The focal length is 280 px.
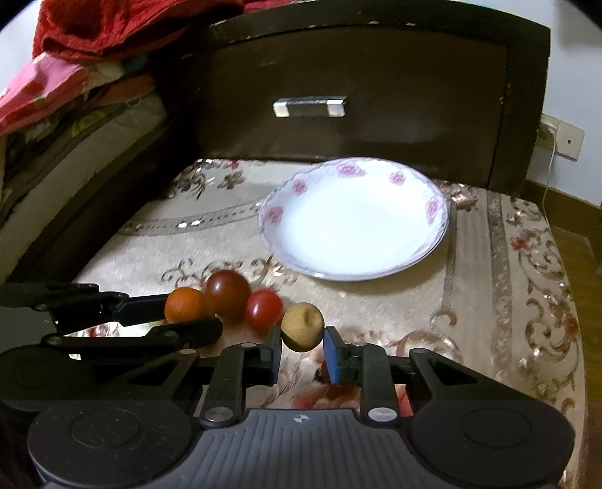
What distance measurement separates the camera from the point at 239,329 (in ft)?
0.744

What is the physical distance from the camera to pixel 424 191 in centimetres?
26.3

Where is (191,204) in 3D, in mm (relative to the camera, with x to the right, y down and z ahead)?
(-161, -88, 372)

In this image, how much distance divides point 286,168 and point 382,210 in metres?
0.163

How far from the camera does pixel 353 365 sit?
9.5cm

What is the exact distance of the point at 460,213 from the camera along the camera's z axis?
0.883ft

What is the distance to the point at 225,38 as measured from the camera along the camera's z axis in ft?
0.853

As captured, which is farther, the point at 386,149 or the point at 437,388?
the point at 386,149

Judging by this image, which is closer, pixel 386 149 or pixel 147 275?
pixel 147 275

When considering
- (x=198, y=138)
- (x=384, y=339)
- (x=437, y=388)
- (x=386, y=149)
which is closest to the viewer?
(x=437, y=388)

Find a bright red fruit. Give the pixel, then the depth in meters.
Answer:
[264, 309], 0.210 meters

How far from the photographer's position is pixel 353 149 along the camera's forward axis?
33.2 cm

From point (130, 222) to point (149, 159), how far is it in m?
0.121

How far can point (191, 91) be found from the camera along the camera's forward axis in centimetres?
34.7

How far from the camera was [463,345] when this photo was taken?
17.8 centimetres

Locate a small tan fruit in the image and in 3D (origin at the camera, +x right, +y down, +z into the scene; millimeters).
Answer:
(303, 326), at (0, 30, 136)

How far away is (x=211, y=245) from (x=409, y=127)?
0.267 m

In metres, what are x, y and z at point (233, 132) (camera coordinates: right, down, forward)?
(-0.108, -0.203, 0.385)

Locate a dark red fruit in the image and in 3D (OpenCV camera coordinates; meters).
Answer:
[227, 293], at (-0.060, 0.023, 0.216)

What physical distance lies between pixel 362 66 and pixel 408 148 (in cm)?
11.4
